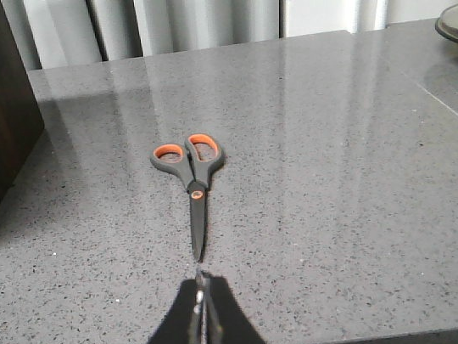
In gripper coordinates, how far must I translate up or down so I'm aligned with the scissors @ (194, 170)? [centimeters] 5.3 down
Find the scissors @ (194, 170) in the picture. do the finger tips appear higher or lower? lower
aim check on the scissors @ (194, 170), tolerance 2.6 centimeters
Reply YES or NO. NO
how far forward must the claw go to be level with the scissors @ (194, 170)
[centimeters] 30.4
